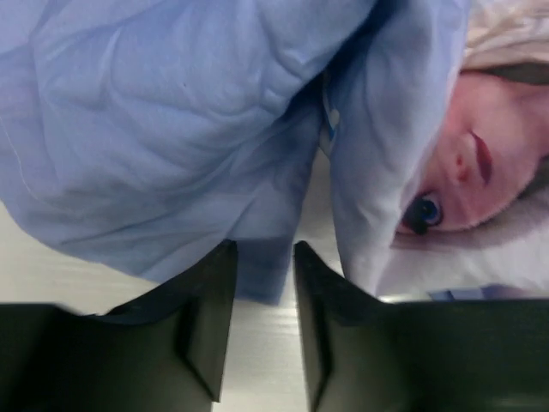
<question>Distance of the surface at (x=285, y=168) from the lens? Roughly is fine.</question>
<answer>146 mm</answer>
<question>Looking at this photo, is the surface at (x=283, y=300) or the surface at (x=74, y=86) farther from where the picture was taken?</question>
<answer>The surface at (x=283, y=300)</answer>
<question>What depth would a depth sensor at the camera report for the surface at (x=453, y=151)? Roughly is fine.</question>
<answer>104 mm</answer>
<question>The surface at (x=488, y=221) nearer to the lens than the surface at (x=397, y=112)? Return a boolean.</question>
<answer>False</answer>
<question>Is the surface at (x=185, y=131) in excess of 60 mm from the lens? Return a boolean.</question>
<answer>True</answer>
